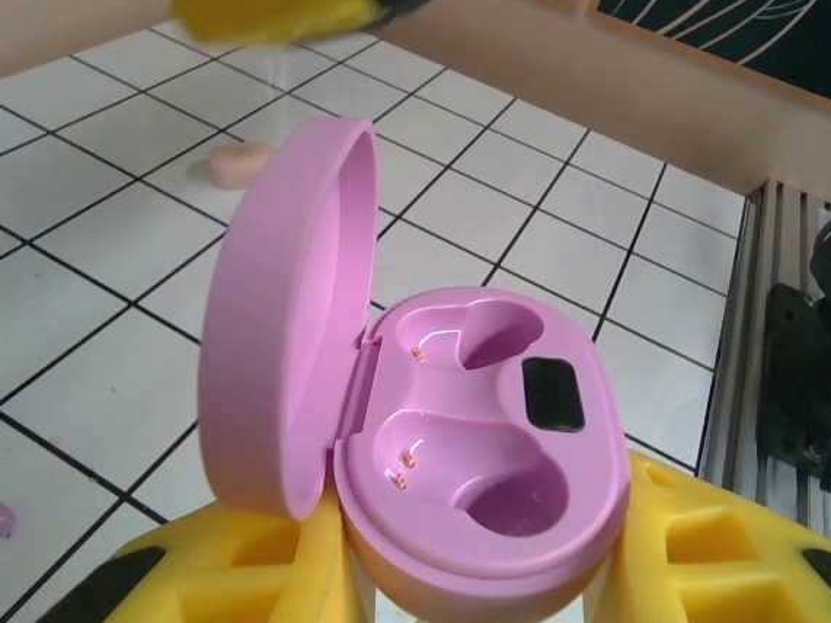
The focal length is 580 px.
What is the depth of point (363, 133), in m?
0.08
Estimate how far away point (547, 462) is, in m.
0.07
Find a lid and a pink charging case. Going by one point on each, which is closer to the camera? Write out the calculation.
Lid: pixel (293, 277), depth ≈ 5.7 cm
Pink charging case: pixel (460, 419), depth ≈ 7.9 cm
Depths: 5.7 < 7.9
Closer to the camera: lid
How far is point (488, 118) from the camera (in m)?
0.67
